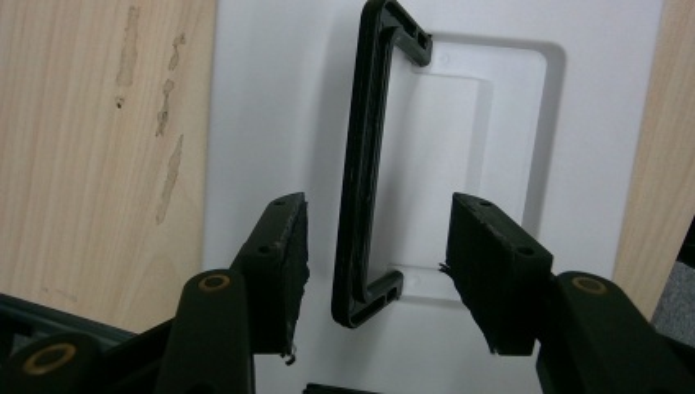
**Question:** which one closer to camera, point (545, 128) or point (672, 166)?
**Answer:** Point (545, 128).

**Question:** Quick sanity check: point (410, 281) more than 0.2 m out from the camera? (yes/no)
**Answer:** No.

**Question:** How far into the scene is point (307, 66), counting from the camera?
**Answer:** About 0.147 m.

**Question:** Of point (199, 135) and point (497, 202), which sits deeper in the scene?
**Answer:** Point (199, 135).

